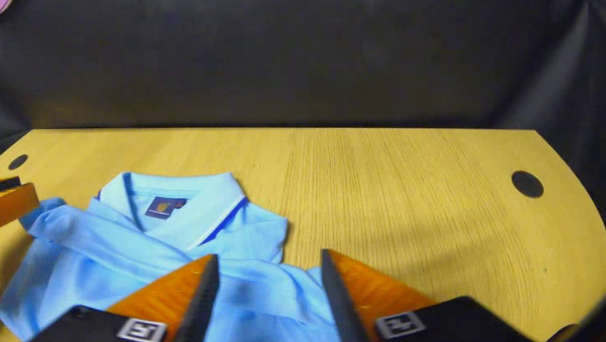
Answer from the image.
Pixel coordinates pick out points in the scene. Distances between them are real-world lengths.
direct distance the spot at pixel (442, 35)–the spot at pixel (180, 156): 392 mm
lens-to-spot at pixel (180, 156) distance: 324 mm
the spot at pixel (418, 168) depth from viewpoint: 298 mm
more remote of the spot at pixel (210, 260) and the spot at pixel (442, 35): the spot at pixel (442, 35)
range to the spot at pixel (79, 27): 214 mm
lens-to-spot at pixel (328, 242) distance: 222 mm
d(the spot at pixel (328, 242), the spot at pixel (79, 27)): 441 mm
